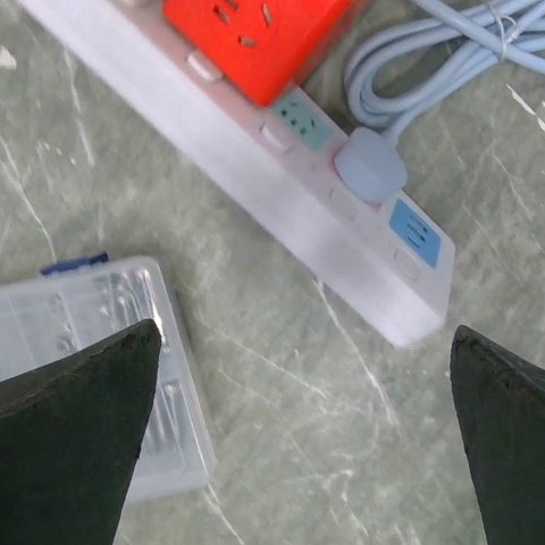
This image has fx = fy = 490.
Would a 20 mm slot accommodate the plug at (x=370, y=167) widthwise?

no

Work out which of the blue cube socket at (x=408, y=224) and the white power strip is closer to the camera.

That would be the white power strip.

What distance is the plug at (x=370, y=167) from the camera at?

229 mm, roughly.

